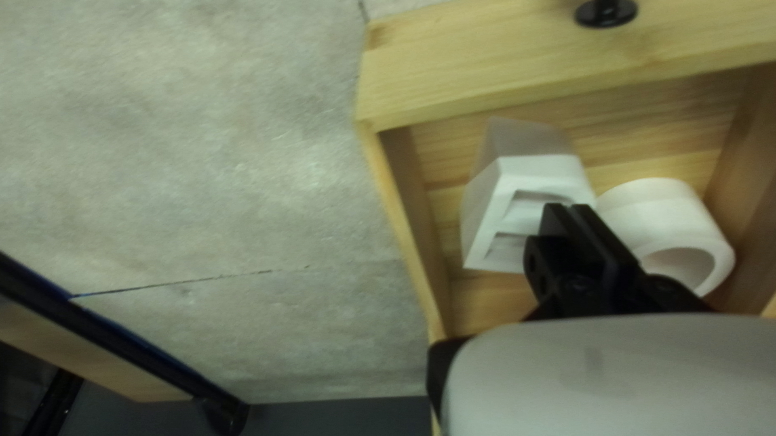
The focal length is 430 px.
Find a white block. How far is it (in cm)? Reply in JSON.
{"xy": [521, 186], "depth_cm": 17.5}
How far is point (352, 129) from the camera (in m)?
0.215
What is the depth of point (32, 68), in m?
0.194
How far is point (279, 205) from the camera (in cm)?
26.3
